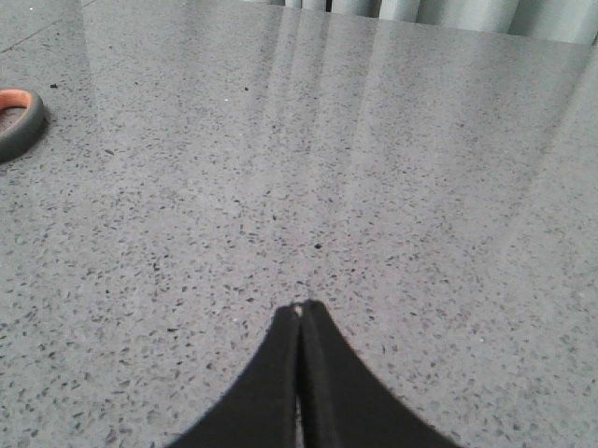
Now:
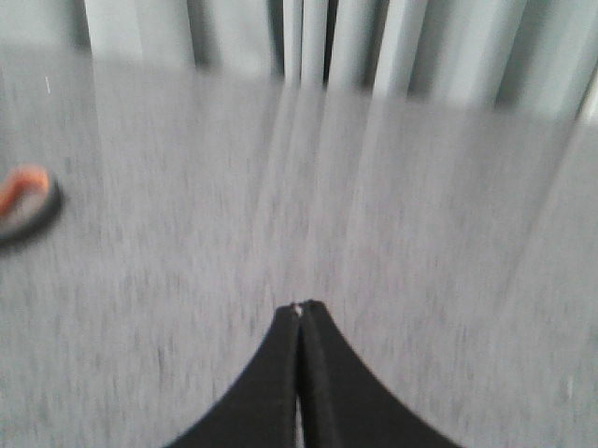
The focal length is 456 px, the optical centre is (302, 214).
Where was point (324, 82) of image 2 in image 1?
[328, 5]
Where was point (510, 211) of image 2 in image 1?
[524, 135]
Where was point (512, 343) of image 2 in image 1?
[525, 260]
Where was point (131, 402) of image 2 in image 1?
[126, 313]
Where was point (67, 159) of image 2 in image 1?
[53, 78]
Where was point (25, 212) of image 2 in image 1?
[8, 125]
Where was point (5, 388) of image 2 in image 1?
out of view
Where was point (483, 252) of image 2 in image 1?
[495, 174]
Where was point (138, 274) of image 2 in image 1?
[131, 191]
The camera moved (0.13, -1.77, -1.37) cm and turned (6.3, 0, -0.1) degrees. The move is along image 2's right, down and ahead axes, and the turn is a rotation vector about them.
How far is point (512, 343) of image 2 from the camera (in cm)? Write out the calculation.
Match in image 1: (525, 260)
Lens distortion: small
With the camera's turn undone = (525, 260) rotated by (-6.3, 0, 0.1) degrees = (529, 312)
Parallax in y = 312 - 343 = -31 px
Pixels from centre = 312 - 214 = 98 px
Depth = (focal length · move down - pixels from centre · move ahead) / parallax = (456 · (-1.77) - 98 · (-1.37)) / (-31) = (-807.12 - (-134.26)) / (-31) = -672.86 / (-31) = 21.7 cm
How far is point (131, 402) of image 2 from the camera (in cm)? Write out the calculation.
Match in image 1: (126, 313)
Lens distortion: small
With the camera's turn undone = (126, 313) rotated by (-6.3, 0, 0.1) degrees = (120, 367)
Parallax in y = 367 - 402 = -35 px
Pixels from centre = 367 - 214 = 153 px
Depth = (focal length · move down - pixels from centre · move ahead) / parallax = (456 · (-1.77) - 153 · (-1.37)) / (-35) = (-807.12 - (-209.61)) / (-35) = -597.51 / (-35) = 17.1 cm
